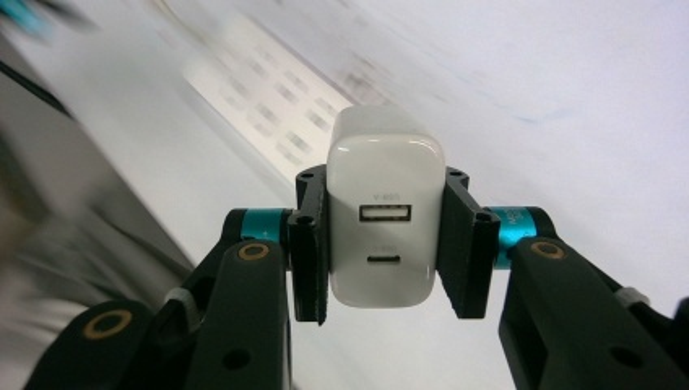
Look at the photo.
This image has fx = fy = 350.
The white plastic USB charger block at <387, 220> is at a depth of 0.098 m.
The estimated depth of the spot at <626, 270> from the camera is 0.274 m.
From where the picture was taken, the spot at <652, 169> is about 0.279 m away.
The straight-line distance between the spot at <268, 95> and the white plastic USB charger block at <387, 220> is 0.251 m.
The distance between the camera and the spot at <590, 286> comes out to 0.062 m.
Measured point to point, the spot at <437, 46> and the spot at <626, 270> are 0.242 m apart.
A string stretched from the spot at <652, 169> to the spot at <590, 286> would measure 0.299 m.
